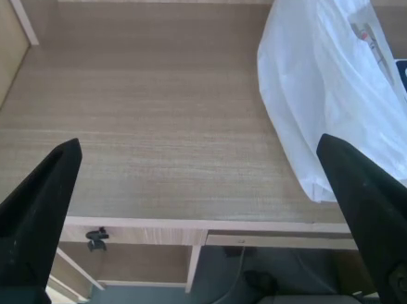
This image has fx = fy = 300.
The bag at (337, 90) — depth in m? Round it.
I'd say 0.32 m.

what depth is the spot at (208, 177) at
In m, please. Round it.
0.38 m, roughly.

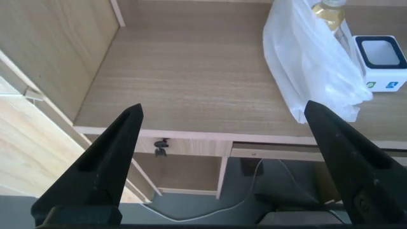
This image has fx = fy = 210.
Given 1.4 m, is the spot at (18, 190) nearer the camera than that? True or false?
true

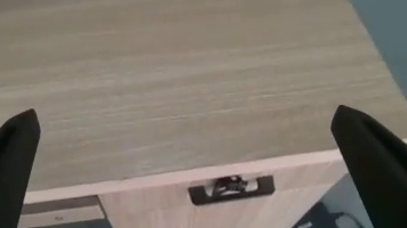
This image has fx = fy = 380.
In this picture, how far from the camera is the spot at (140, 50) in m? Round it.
That's 0.45 m.

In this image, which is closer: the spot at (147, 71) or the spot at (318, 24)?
The spot at (147, 71) is closer.

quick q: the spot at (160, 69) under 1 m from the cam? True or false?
true

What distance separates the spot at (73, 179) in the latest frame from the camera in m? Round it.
About 0.35 m from the camera.

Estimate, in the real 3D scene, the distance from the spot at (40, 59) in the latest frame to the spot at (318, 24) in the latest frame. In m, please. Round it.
Estimated: 0.34 m.

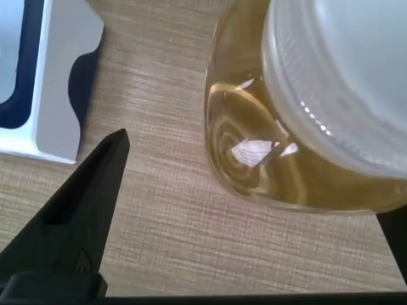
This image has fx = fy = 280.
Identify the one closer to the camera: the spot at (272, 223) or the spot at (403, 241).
That would be the spot at (403, 241).

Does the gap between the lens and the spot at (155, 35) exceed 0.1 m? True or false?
true

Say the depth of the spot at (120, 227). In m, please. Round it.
It's 0.19 m away.

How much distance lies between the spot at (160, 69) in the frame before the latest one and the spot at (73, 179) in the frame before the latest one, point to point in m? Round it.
Just about 0.16 m.

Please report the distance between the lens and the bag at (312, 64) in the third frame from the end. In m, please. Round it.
That's 0.34 m.

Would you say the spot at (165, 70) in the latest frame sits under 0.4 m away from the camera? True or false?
true

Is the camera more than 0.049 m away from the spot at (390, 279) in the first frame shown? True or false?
true

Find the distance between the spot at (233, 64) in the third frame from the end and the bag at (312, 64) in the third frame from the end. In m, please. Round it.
Roughly 0.18 m.

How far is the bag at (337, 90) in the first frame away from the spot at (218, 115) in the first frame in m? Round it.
Roughly 0.17 m in a straight line.

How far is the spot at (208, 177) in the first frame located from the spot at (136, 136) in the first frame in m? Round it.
About 0.11 m, straight-line.

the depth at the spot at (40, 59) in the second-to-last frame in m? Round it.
Depth: 0.42 m.

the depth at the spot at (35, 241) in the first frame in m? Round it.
The depth is 0.08 m.

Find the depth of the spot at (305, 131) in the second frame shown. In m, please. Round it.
Estimated at 0.38 m.

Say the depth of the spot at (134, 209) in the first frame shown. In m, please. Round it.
I'd say 0.35 m.

